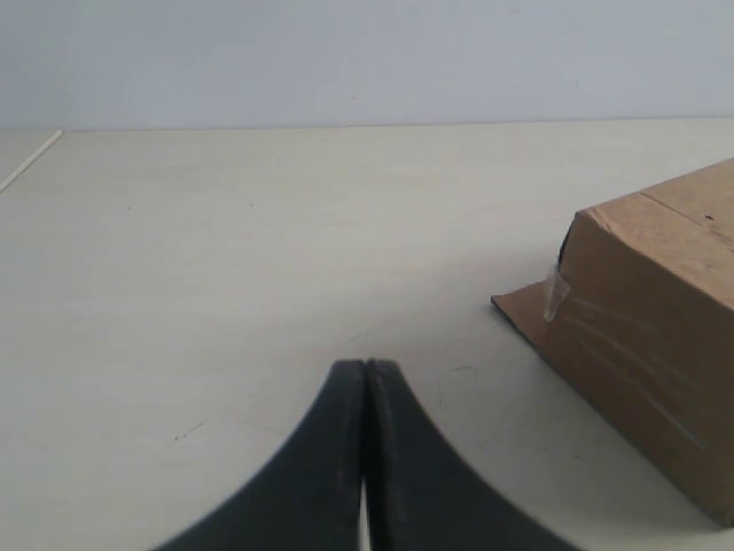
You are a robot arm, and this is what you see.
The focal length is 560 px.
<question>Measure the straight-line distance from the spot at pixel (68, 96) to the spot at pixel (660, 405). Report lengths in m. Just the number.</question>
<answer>0.680</answer>
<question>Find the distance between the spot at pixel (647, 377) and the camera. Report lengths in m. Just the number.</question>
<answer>0.285</answer>
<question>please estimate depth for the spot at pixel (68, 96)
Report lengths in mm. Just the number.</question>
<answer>672</answer>
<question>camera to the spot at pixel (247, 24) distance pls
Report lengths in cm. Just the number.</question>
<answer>61.4</answer>
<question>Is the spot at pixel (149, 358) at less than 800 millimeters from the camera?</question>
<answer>Yep</answer>
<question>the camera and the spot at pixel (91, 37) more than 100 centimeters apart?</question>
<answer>Nope</answer>
